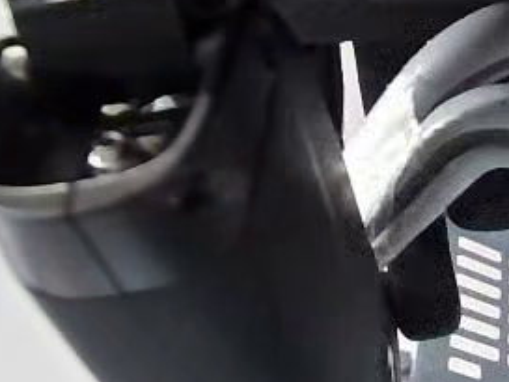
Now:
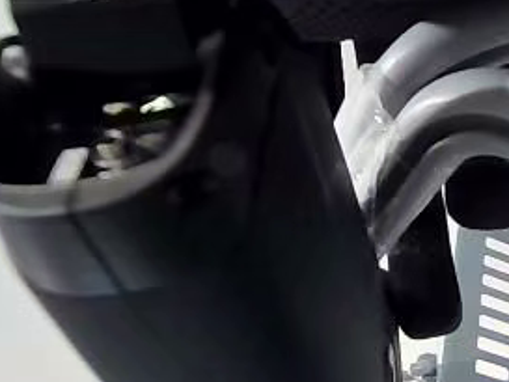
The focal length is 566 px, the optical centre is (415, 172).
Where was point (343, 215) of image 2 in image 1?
on the gripper
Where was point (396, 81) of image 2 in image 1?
moved
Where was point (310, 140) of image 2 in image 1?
on the gripper
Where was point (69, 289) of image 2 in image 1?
on the gripper
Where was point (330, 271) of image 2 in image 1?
on the gripper
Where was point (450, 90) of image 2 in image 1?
moved
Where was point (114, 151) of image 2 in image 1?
on the gripper
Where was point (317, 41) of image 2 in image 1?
on the gripper
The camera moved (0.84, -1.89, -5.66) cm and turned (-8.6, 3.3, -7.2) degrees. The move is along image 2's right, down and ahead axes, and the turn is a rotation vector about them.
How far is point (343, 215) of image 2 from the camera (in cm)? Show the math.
Match in image 1: it moves with the camera, so can't triangulate
Depth by eye ≈ 6.7 cm
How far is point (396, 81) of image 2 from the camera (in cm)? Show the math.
Match in image 1: it moved, so can't triangulate
Depth by eye ≈ 7.6 cm
